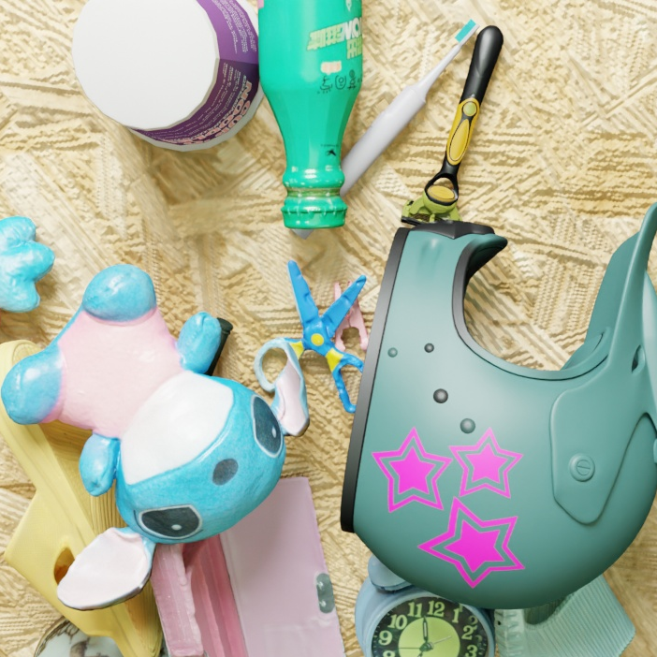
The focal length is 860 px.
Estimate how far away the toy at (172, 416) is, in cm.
58.4
